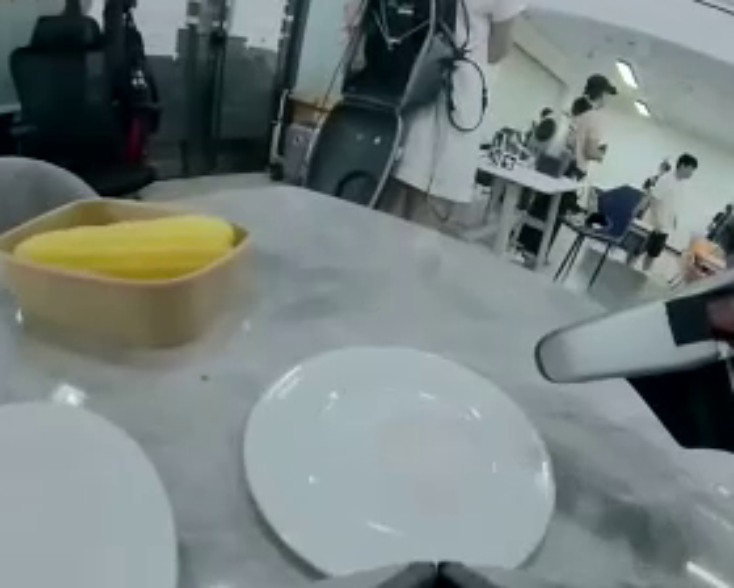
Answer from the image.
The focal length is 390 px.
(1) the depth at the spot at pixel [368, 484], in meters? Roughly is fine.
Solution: Around 0.17 meters
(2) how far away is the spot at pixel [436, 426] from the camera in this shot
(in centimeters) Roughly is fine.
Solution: Around 20 centimeters
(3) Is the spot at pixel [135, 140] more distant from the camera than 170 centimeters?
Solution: Yep
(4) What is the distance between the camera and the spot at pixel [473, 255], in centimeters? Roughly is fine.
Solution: Around 48 centimeters
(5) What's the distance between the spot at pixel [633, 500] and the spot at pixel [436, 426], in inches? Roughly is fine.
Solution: Around 5 inches
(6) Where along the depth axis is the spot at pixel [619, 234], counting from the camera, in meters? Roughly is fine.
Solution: Around 2.74 meters
